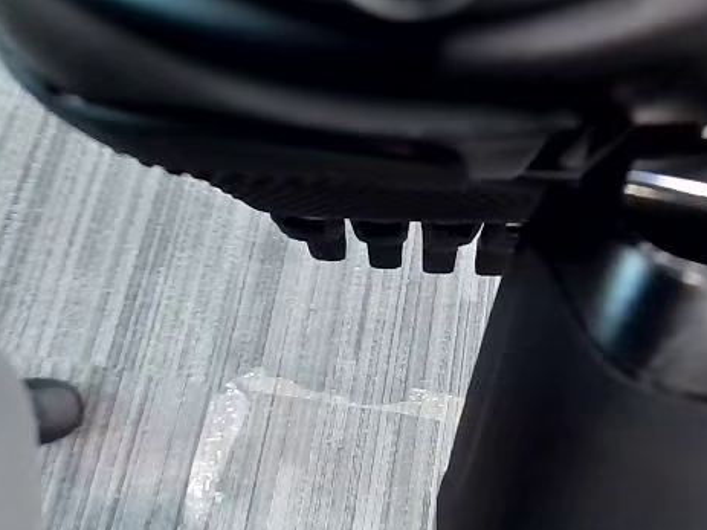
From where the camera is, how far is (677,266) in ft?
0.133

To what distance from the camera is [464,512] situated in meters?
0.057

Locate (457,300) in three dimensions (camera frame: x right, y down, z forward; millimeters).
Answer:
(158, 52, 675)

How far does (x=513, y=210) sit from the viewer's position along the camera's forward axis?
59 mm

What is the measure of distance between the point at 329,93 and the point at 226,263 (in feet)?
1.833

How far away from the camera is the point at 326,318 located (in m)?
0.611

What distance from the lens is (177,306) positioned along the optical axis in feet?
1.851

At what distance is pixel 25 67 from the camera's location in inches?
3.15

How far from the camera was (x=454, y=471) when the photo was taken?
0.062 meters

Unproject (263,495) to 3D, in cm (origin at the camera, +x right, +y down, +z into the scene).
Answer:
(-10.7, 27.5, 54.4)

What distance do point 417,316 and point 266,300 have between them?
0.208 m

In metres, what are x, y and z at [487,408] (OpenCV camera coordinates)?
(0.017, 0.019, 0.056)

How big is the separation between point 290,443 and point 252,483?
60 millimetres

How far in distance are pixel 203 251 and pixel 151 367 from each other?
0.144 meters

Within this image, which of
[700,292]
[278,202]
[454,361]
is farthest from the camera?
[454,361]

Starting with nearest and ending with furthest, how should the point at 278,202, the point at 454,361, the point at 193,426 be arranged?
the point at 278,202 < the point at 193,426 < the point at 454,361

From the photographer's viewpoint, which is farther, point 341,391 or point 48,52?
point 341,391

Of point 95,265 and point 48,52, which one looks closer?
point 48,52

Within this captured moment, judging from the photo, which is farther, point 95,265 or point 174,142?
point 95,265

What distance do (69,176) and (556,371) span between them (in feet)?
2.036

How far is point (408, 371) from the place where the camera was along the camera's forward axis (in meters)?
0.628

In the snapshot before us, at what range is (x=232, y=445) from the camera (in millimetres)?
547

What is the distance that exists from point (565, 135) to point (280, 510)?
1.954ft
